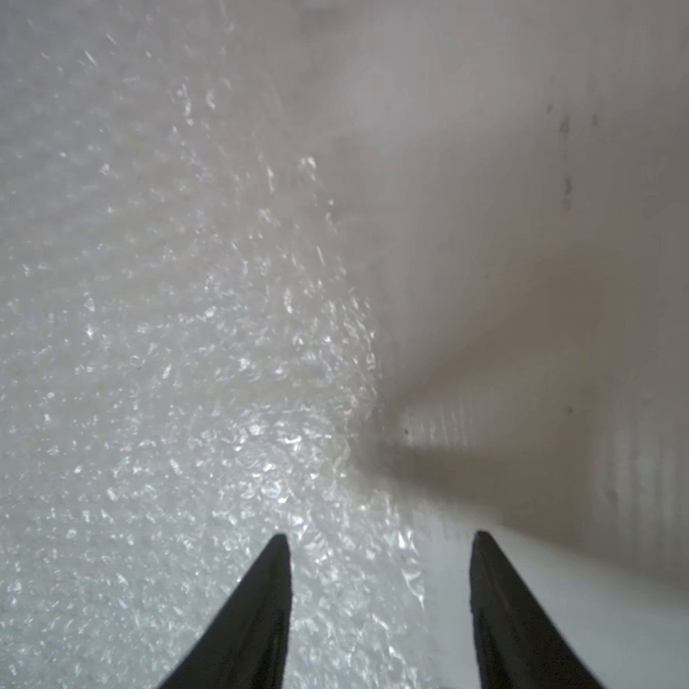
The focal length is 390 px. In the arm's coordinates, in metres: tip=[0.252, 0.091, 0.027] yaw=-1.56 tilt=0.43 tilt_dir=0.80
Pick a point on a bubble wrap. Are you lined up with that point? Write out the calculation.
Bubble wrap: at (95, 376)
Where the gripper would land: (398, 502)
Gap right in the picture ≈ -0.116 m
Gap up in the picture ≈ 0.028 m
Picture right, in the arm's axes = (cos(yaw), sin(yaw)) = (cos(-1.56), sin(-1.56)) = (0.011, -1.000)
Picture up, in the arm's axes = (-sin(yaw), cos(yaw)) = (1.000, 0.011)
Move = gap right × picture right + gap up × picture up = -0.116 × (0.011, -1.000) + 0.028 × (1.000, 0.011) = (0.027, 0.116) m
Goal = tip + move = (0.252, 0.091) + (0.027, 0.116) = (0.279, 0.207) m
Distance to move = √(0.027² + 0.116²) = 0.119 m
Lined up (within 0.02 m)? 0.119 ≥ 0.02, so no
